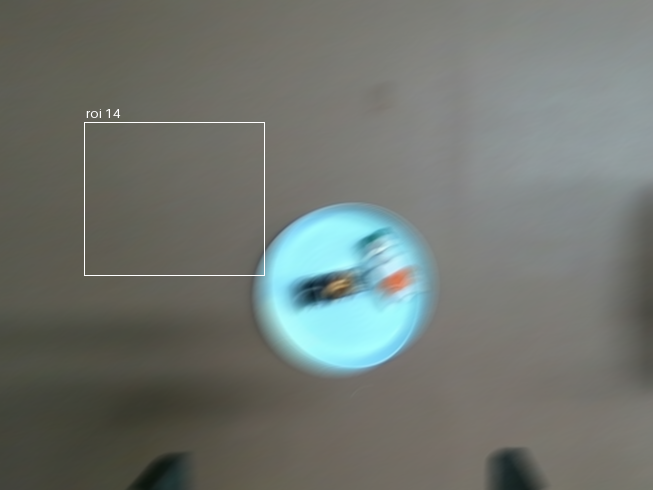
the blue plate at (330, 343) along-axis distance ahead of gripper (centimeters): 42.2
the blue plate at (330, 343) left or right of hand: left
